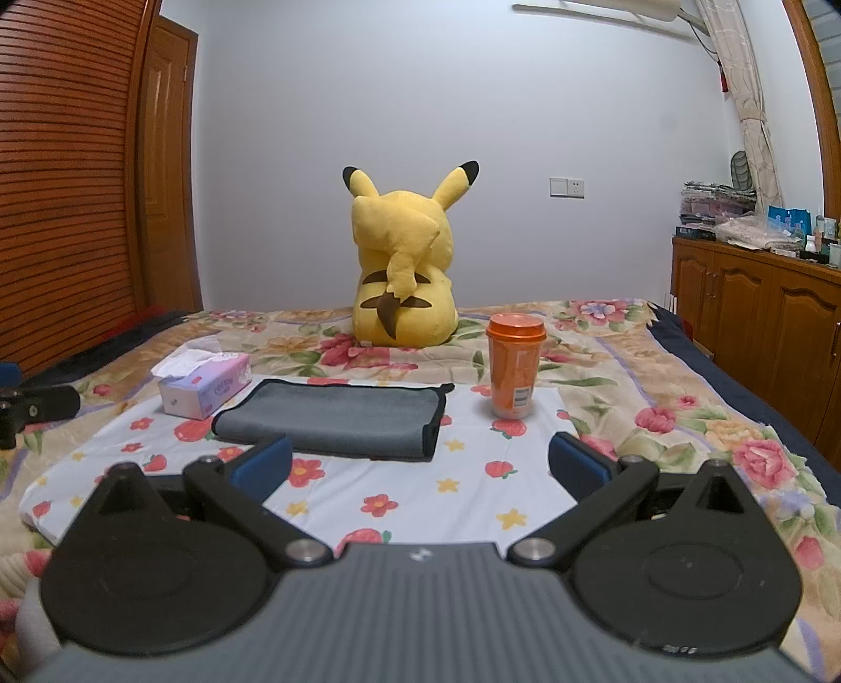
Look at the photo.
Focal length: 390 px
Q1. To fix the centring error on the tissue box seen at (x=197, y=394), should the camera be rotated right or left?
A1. left

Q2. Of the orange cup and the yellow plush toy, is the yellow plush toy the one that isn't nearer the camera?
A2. yes

